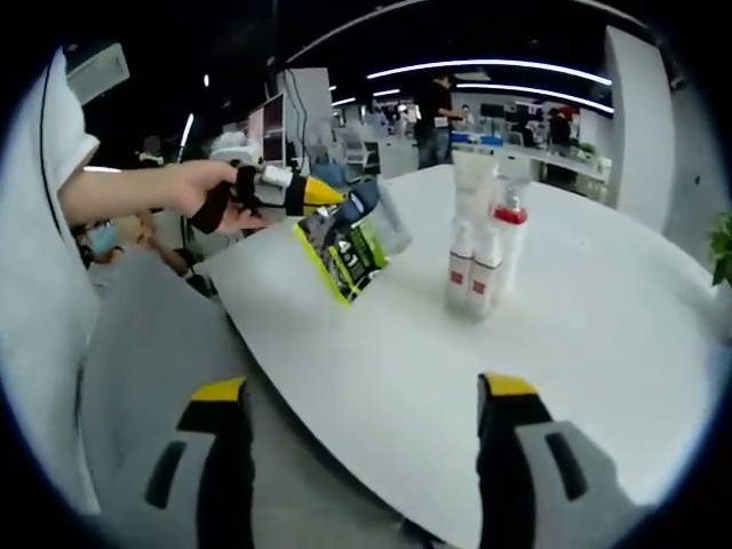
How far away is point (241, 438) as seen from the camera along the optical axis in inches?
2.59

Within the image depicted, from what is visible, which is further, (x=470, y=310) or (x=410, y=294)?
(x=410, y=294)

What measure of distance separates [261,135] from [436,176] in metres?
0.69

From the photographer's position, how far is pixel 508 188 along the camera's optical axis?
0.716 ft

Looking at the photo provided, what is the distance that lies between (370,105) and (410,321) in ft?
17.34

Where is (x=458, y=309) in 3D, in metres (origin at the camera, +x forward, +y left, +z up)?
(0.288, -0.120, -0.046)

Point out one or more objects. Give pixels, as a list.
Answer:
- white table (595, 332)

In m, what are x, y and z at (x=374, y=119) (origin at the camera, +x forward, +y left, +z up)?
(3.820, -0.196, 2.874)

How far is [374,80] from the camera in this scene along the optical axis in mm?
3796

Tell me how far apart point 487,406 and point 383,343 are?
0.619 ft

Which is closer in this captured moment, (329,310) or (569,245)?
(329,310)

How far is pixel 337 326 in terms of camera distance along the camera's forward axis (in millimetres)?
295

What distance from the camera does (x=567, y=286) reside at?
11.19 inches

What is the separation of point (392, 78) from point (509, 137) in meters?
2.58

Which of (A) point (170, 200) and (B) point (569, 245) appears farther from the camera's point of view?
(B) point (569, 245)

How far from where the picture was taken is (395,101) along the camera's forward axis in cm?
392.1

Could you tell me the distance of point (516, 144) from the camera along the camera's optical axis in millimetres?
2875

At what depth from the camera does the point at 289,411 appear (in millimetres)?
209
